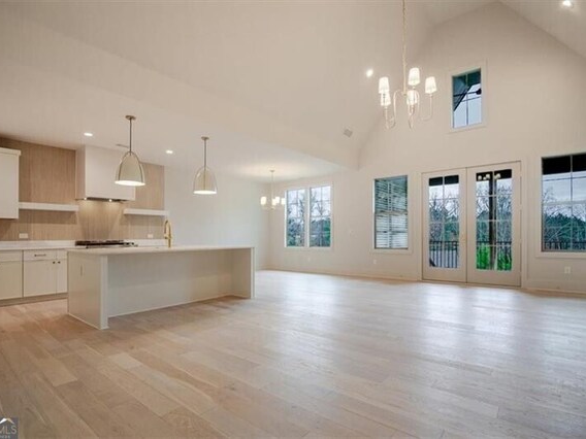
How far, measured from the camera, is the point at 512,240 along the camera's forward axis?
6.43m

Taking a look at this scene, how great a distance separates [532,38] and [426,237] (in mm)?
4291

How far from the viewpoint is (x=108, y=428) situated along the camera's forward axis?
176cm

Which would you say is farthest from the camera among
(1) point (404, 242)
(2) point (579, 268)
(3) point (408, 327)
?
(1) point (404, 242)

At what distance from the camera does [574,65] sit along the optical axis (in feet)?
19.5

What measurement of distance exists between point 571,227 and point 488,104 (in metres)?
2.78

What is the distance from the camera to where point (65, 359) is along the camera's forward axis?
272 cm

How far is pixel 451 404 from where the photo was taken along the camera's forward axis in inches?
81.0

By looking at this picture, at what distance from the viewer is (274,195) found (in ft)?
33.8

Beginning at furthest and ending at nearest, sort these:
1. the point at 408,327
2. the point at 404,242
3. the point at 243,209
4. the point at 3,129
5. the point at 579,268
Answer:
the point at 243,209, the point at 404,242, the point at 579,268, the point at 3,129, the point at 408,327

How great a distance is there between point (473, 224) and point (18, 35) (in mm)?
7624

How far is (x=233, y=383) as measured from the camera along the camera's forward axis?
2.30 metres

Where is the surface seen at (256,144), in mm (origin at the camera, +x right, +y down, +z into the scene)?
(-674, -1361, 5873)

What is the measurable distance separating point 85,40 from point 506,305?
639 centimetres

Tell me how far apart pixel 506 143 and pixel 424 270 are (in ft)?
9.99

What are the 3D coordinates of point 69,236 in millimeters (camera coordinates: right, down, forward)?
(-4164, 315, 5909)

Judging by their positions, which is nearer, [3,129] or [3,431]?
[3,431]

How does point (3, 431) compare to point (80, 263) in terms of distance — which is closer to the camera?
point (3, 431)

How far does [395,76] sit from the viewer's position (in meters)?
7.21

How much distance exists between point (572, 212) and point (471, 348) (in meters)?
4.66

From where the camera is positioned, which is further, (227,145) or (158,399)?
(227,145)

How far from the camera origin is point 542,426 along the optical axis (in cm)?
185

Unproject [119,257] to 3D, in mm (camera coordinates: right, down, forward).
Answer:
(-2274, 490, 4164)
